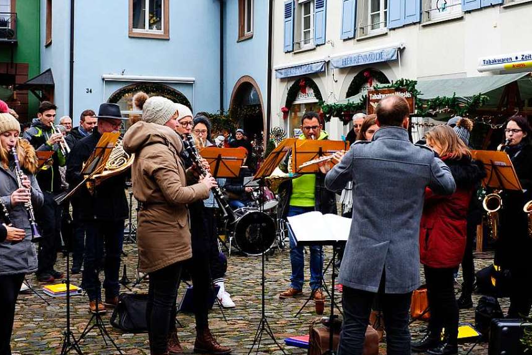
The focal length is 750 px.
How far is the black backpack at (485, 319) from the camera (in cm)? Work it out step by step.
Opposite edges: (486, 295), (486, 340)
Actual span ≈ 38.2 cm
Apparent span = 340 − 295 = 45 px
Distance from the camera = focal length × actual span / apparent span = 750 × 38.2 / 45 = 636.7 cm
